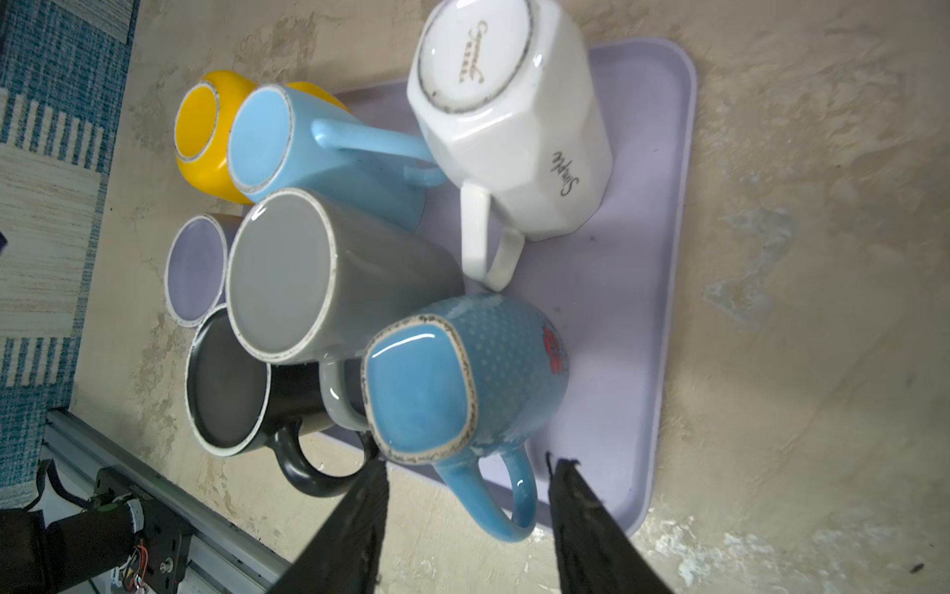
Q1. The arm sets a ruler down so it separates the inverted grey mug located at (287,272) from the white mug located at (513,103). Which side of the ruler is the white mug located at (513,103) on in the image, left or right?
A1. Right

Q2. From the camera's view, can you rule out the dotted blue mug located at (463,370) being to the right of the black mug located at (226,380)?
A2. No

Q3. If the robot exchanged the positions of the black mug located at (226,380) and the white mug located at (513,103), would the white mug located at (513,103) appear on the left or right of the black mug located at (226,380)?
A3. Left

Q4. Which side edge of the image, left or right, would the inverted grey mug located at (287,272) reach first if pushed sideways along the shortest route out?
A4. Left

